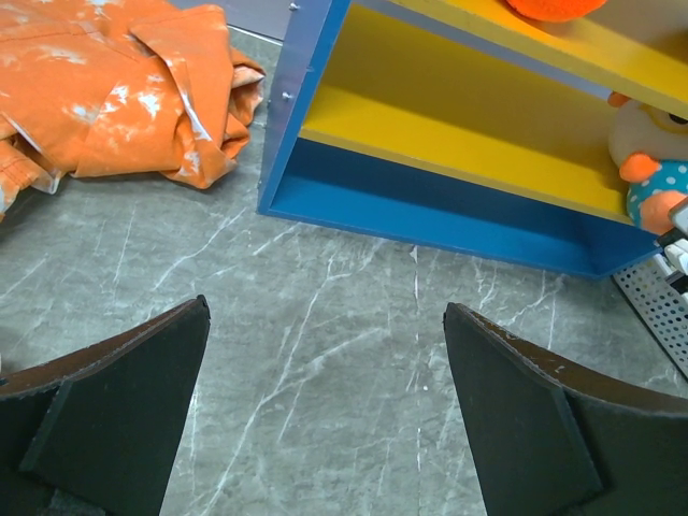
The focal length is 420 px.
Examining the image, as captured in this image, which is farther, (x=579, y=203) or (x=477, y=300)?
(x=477, y=300)

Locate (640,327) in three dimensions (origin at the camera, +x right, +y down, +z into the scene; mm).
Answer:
(437, 98, 611)

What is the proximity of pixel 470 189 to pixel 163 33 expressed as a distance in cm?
41.7

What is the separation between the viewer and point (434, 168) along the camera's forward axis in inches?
15.50

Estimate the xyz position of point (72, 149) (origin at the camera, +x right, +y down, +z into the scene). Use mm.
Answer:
(-239, -98, 368)

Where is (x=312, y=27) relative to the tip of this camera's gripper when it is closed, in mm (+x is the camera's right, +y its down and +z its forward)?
(-16, -189, 157)

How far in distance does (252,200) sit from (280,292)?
0.368ft

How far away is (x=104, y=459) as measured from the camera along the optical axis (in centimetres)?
8.6

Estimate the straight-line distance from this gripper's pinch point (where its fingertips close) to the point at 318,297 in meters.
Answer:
0.298

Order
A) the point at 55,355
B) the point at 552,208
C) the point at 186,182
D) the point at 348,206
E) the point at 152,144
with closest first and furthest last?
the point at 55,355
the point at 152,144
the point at 186,182
the point at 348,206
the point at 552,208

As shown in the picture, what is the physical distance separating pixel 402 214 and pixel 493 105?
15.9 centimetres

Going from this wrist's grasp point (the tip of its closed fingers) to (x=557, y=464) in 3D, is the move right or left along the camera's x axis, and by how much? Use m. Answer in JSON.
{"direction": "right", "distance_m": 0.042}

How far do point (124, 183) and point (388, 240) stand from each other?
29.6 centimetres

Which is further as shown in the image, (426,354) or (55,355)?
(426,354)

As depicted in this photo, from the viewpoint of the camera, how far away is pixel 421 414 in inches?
16.97

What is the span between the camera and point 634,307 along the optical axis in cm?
62.1

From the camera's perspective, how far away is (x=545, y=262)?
58.2cm

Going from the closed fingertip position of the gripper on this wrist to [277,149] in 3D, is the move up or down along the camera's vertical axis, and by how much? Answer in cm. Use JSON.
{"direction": "up", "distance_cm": 11.7}

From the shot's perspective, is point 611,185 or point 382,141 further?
point 611,185

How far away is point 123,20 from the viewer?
0.460 meters

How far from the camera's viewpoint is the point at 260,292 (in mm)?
426

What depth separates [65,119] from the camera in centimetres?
35.9

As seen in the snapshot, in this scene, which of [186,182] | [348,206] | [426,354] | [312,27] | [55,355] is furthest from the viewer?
[348,206]

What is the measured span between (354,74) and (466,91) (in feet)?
0.444

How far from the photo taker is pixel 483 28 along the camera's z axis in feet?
0.890

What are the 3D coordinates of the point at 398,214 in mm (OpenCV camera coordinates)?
(69, -57, 521)

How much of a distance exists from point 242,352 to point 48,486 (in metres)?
0.329
